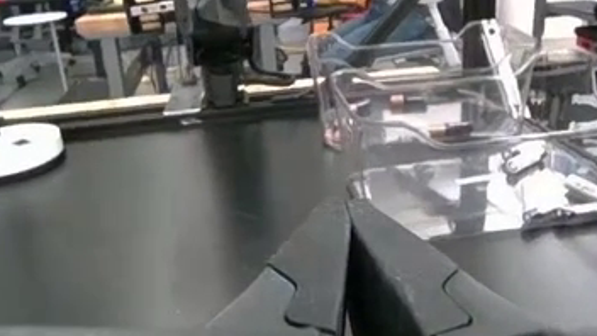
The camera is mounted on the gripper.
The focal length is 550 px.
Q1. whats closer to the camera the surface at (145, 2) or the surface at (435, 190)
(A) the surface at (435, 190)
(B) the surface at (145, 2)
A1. A

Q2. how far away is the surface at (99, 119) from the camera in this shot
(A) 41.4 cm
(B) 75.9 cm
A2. B

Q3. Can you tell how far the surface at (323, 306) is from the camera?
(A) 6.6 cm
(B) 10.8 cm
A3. A

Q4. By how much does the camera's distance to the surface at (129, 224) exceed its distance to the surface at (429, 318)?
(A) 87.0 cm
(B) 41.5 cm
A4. B

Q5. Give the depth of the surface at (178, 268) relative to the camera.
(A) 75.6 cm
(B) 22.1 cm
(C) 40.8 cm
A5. C

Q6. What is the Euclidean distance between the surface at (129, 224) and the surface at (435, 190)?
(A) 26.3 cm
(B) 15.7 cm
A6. A

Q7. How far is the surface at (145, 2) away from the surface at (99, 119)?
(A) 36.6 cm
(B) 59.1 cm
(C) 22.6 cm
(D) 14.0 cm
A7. C

